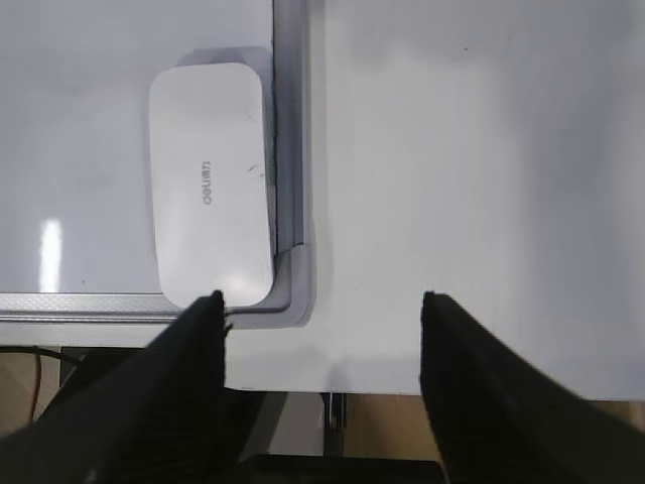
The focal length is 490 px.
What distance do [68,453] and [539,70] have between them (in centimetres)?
30.3

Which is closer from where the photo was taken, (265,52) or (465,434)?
(465,434)

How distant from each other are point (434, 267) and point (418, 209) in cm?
3.7

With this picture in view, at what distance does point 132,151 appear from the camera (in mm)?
298

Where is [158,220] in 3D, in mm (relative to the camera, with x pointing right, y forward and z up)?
(-88, 263, 2)

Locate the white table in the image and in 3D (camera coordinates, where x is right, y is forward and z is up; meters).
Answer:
(464, 151), at (0.083, 0.296, 0.043)

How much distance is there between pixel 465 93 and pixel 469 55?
0.072 feet

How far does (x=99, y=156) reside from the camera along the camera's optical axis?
0.300m

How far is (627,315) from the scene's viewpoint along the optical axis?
0.292m

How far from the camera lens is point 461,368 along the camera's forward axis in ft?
0.301

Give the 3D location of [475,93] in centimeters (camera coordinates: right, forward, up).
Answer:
(8.9, 29.5, 7.7)

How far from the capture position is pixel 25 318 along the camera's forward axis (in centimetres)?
29.9

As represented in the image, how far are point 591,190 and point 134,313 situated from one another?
0.278 metres

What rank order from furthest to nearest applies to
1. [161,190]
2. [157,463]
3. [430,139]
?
1. [430,139]
2. [161,190]
3. [157,463]

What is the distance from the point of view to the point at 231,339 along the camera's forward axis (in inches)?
12.00

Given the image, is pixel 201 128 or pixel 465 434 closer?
pixel 465 434

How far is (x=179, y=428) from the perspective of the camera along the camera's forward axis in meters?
0.090

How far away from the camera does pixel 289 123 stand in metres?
0.289
